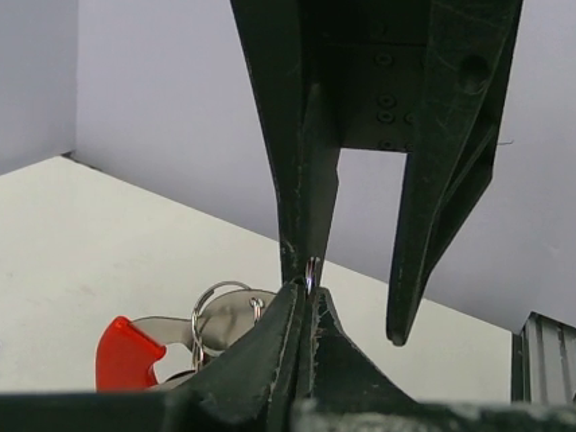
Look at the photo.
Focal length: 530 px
> Give me the range from the camera to the spot at x=425, y=189. Measure in centimeters.
14.3 cm.
> Please compare the spot at x=70, y=131 and the spot at x=323, y=51 and say which is nearer to the camera.
The spot at x=323, y=51.
> Report the depth value at the spot at x=216, y=135. Measure in centimeters.
77.8 cm.
> Need depth of the spot at x=261, y=229 from the camera. Measure in centimeters.
80.5 cm.
> I need to know: is the spot at x=125, y=152 nearer the camera than the spot at x=483, y=343 is?
No.
